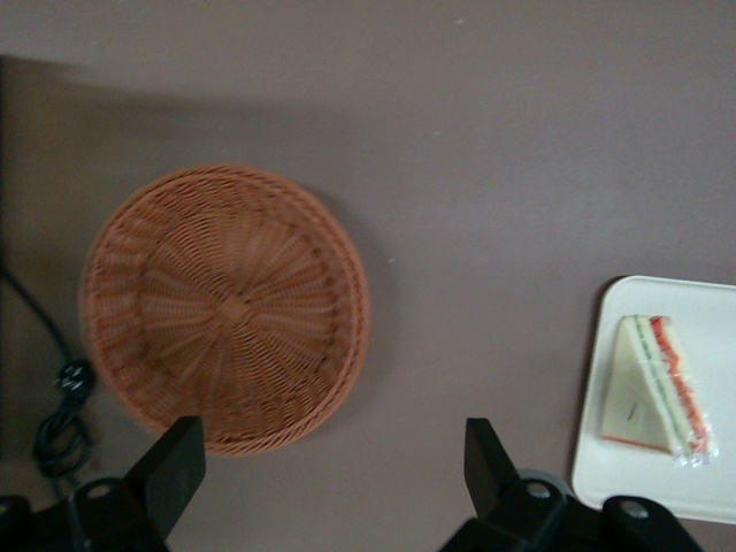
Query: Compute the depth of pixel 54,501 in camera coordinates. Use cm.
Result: 53.2
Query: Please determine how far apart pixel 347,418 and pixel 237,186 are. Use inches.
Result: 10.9
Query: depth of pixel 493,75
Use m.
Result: 0.458
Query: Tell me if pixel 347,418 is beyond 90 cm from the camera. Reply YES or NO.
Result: NO
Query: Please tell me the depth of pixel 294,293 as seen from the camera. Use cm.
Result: 47.5
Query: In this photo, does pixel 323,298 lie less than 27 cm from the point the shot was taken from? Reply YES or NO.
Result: NO
